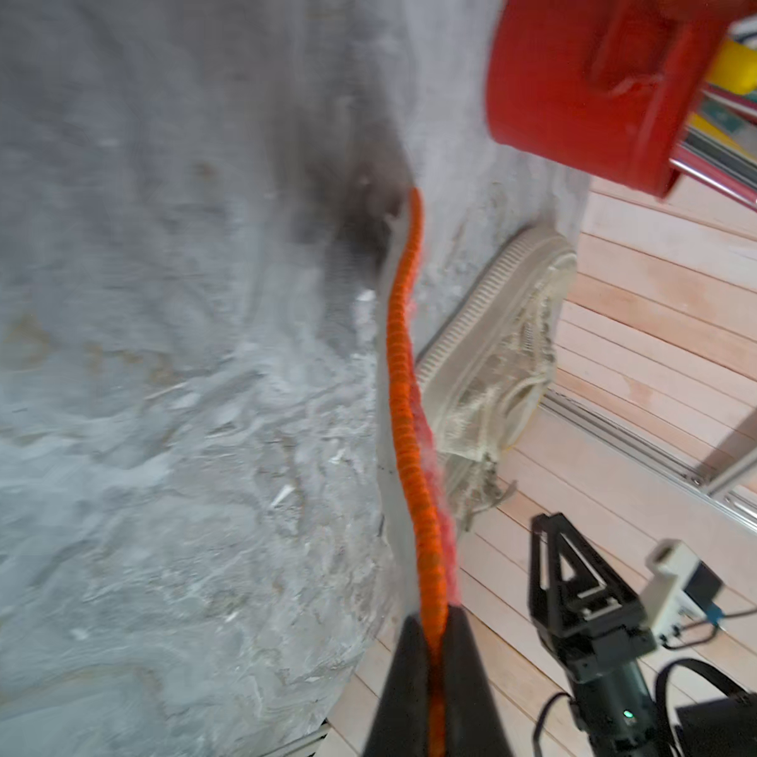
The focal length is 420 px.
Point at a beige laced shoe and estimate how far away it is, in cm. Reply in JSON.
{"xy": [486, 366], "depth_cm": 34.4}
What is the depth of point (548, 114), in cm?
23.7
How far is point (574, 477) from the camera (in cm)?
87.0
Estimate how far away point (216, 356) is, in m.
0.183
